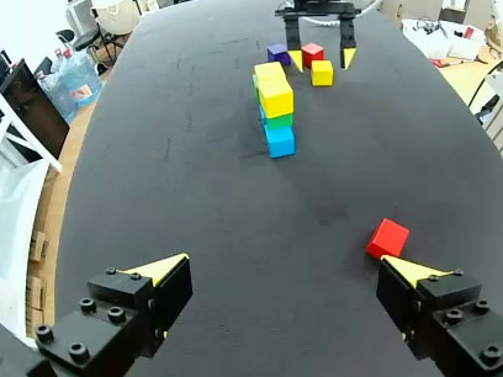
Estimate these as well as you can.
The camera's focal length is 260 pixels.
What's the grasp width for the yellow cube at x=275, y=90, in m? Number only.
0.034
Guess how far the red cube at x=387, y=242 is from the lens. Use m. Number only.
0.227
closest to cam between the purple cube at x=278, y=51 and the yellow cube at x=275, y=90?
yellow cube
